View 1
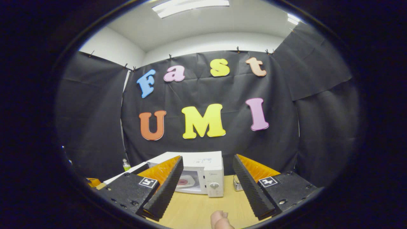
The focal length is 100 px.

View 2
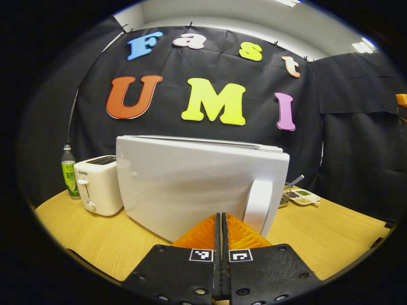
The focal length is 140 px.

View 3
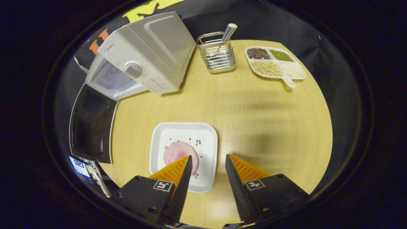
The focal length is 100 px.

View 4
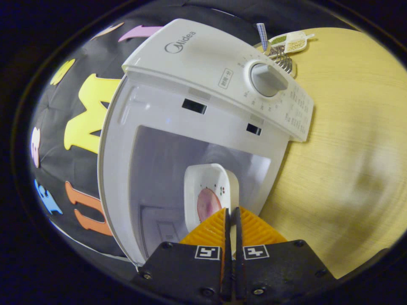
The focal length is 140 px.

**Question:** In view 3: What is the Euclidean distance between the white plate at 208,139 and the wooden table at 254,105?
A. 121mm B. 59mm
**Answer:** A. 121mm

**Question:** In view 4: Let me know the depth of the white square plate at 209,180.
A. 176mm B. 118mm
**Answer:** A. 176mm

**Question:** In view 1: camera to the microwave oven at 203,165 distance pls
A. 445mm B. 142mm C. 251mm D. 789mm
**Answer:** A. 445mm

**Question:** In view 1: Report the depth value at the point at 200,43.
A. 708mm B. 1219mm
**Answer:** B. 1219mm

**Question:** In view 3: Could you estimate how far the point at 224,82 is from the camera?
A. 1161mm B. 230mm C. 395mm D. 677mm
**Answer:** B. 230mm

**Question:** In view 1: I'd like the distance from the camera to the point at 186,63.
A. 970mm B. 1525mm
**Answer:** A. 970mm

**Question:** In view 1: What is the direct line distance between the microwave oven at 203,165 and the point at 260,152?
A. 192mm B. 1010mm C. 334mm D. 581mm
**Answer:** D. 581mm

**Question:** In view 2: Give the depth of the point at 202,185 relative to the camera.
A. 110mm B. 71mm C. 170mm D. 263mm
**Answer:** C. 170mm

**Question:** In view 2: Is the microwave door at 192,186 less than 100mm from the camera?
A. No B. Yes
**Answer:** A. No

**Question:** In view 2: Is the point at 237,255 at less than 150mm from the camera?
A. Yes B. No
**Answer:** A. Yes

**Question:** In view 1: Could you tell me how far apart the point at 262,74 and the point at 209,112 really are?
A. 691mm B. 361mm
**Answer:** A. 691mm

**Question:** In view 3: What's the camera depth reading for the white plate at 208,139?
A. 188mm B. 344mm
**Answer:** A. 188mm

